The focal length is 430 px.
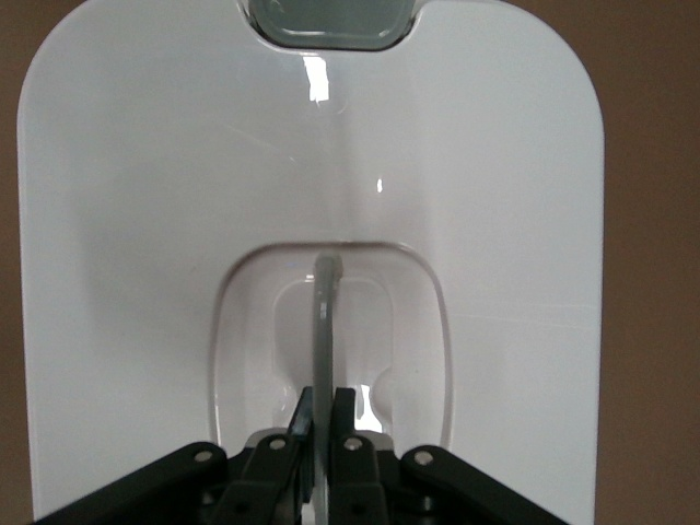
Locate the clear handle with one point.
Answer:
(325, 328)

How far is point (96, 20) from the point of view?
149 mm

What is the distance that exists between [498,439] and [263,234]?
0.410 feet

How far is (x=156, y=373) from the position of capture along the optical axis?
16.3 cm

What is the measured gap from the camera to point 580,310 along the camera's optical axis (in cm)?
17.1

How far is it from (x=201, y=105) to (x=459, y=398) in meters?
0.151

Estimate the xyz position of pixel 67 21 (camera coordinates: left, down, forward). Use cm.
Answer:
(10.1, -8.7, 14.9)

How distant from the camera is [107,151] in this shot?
0.511ft

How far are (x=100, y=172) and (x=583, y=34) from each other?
0.398 m

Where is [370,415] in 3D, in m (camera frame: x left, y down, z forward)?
(-0.007, 0.060, 0.171)

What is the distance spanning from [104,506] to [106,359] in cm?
8.0

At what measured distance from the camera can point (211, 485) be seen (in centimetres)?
10.7

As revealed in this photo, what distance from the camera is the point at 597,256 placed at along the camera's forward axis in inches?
6.74

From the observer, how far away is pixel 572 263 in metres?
0.170

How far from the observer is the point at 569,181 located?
16.8 cm
